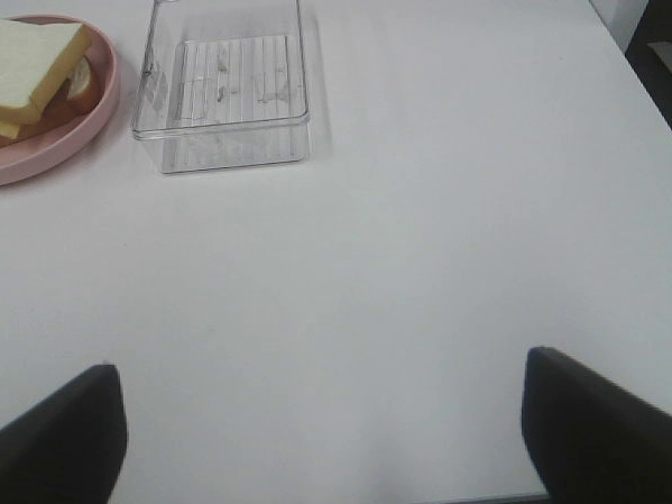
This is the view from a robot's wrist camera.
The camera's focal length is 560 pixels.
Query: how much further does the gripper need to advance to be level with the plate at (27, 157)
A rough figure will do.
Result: Approximately 33 cm.
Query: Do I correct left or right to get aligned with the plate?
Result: Left.
